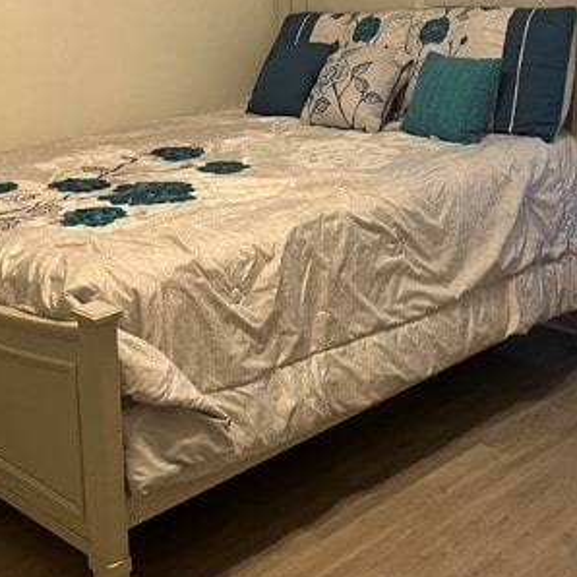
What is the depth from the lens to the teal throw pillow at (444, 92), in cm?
352.9
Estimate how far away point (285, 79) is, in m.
3.996
